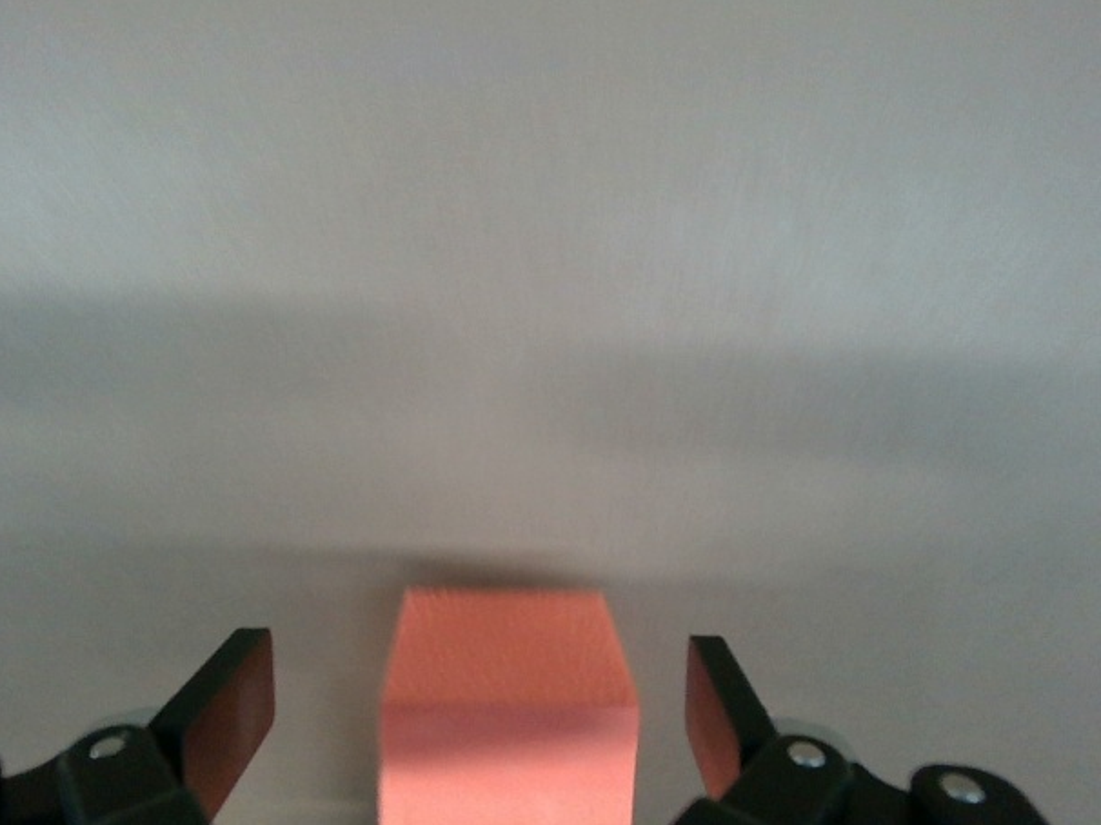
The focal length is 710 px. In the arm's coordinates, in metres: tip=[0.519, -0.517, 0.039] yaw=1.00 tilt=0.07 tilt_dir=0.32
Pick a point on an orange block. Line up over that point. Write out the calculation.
Orange block: pixel (511, 705)
Going straight down, the gripper lands at: (481, 670)
Error right in the picture ≈ 0.006 m
Error up in the picture ≈ -0.001 m
Picture right, in the arm's axes = (cos(yaw), sin(yaw)) = (cos(1.00), sin(1.00)) = (0.540, 0.841)
Picture up, in the arm's axes = (-sin(yaw), cos(yaw)) = (-0.841, 0.540)
Move = error right * picture right + error up * picture up = 0.006 * (0.540, 0.841) + (-0.001) * (-0.841, 0.540) = (0.004, 0.005) m
New position = tip + move = (0.519, -0.517) + (0.004, 0.005) = (0.523, -0.512) m
Length of the move = sqrt(0.004^2 + 0.005^2) = 0.006 m
Lined up to begin with (within 0.02 m)? 0.006 < 0.02, so yes
